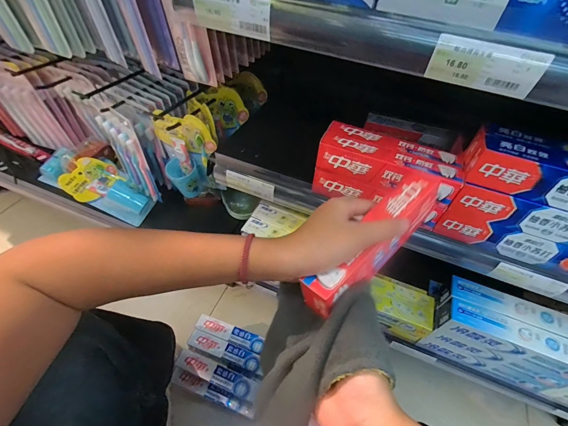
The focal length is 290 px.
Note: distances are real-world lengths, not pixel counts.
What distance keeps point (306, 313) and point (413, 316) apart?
339 millimetres

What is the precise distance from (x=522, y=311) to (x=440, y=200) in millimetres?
286

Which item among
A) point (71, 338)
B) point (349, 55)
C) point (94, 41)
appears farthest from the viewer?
point (94, 41)

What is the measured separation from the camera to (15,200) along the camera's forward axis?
1016mm

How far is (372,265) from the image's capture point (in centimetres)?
28.0

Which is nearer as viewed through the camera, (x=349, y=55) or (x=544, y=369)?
(x=349, y=55)

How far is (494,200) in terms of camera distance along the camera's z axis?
0.352 meters

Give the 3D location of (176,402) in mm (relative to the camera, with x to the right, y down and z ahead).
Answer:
(-236, 419, 624)

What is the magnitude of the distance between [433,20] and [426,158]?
0.568 ft

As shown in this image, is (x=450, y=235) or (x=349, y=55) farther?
(x=450, y=235)

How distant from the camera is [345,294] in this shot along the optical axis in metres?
0.252

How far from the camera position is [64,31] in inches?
20.48

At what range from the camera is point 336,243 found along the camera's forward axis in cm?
24.7

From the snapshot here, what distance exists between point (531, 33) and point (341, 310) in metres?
0.279

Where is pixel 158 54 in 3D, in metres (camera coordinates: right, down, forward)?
(-0.219, -0.277, 0.515)

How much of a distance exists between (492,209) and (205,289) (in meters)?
0.685

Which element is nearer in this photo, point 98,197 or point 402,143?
point 402,143

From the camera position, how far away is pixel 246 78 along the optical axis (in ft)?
2.312

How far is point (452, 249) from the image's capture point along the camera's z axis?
0.432 metres

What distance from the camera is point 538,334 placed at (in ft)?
1.464

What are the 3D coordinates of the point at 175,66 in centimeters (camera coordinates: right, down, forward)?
(-20.2, -27.3, 54.7)

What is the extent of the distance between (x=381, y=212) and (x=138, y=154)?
552mm

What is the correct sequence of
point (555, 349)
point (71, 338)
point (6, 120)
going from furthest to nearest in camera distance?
point (6, 120), point (555, 349), point (71, 338)
